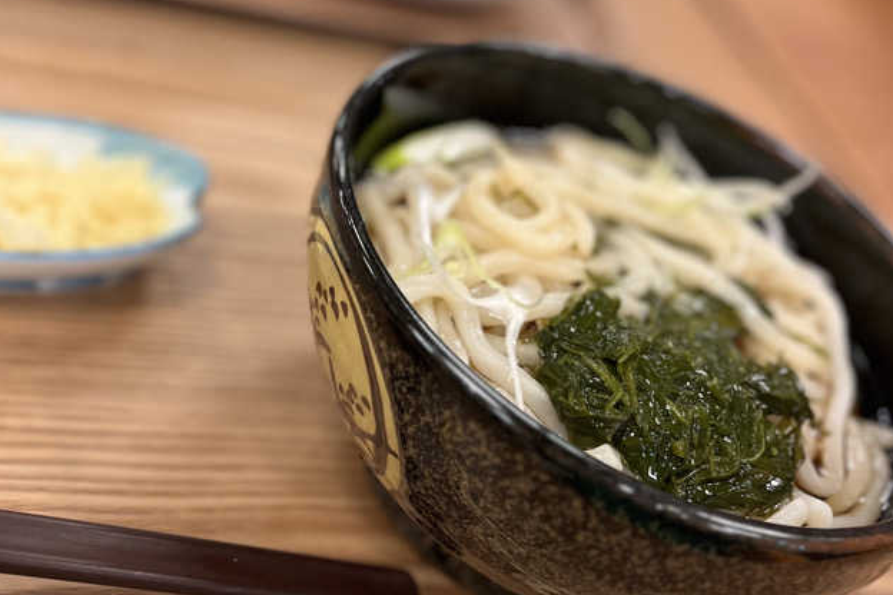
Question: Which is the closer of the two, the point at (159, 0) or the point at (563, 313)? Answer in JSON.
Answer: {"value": "point at (563, 313)"}

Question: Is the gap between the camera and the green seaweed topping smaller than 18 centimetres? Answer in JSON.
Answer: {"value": false}

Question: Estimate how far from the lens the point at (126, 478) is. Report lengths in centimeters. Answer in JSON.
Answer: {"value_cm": 34.1}

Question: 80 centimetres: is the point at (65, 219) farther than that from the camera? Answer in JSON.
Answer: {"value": false}

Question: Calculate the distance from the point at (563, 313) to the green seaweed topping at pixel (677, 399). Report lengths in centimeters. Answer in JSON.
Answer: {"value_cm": 3.6}

